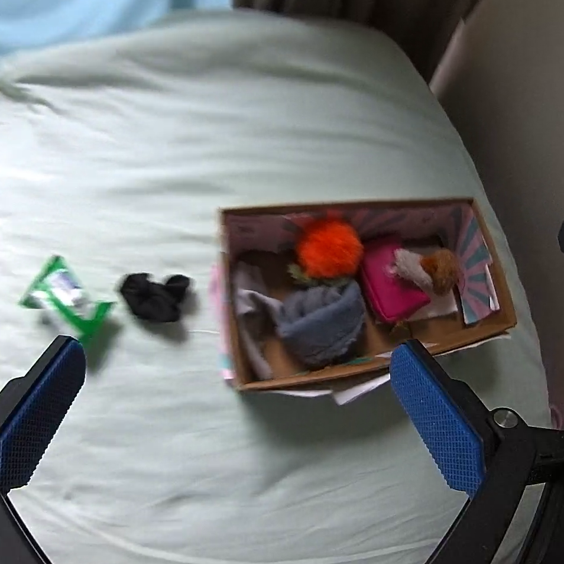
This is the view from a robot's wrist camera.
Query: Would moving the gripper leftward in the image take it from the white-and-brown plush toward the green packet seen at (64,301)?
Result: Yes.
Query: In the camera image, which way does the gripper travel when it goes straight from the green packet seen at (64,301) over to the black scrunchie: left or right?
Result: Right.
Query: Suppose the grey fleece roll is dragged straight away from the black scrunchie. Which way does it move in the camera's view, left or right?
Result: Right.
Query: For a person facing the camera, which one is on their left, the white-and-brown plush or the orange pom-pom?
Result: The white-and-brown plush.
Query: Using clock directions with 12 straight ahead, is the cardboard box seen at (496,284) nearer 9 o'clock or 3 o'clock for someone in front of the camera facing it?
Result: 9 o'clock.
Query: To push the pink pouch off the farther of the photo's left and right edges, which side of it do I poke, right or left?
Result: Right.
